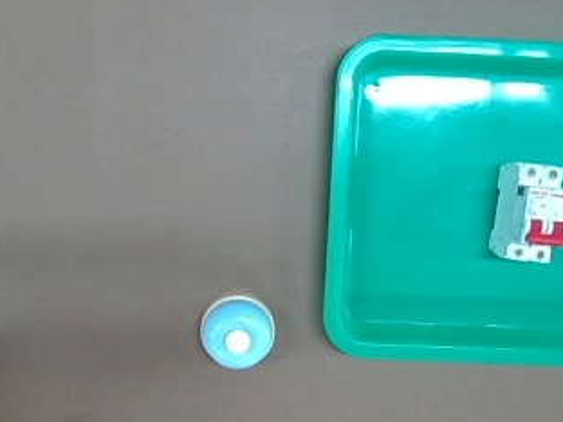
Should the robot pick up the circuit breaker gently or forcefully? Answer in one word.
Gently

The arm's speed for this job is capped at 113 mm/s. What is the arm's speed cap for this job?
The arm's speed is capped at 113 mm/s.

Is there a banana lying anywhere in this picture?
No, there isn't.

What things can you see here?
A green tray, a circuit breaker, and a round blue object with a white center

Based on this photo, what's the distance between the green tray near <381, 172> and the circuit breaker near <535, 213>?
5.1 in

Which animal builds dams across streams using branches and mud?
The beaver

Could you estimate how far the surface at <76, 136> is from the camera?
23.2 in

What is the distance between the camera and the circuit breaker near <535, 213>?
21.6 in

